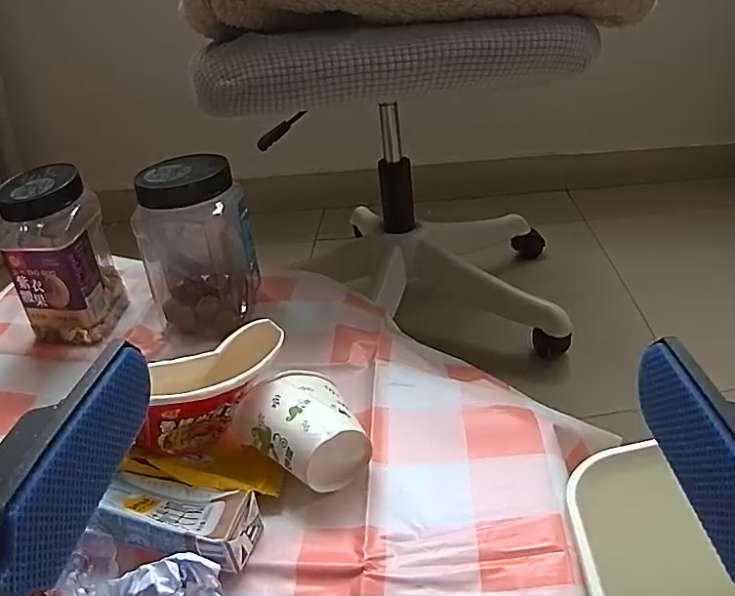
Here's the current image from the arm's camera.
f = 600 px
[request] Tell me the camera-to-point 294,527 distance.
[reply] 38.1 cm
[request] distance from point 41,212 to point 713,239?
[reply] 119.1 cm
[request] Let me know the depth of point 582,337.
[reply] 92.6 cm
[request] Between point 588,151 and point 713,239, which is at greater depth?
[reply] point 588,151
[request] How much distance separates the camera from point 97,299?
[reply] 57.0 cm
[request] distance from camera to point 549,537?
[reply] 34.9 cm
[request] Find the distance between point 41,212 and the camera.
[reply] 50.0 cm
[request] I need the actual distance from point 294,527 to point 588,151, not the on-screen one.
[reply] 124.9 cm
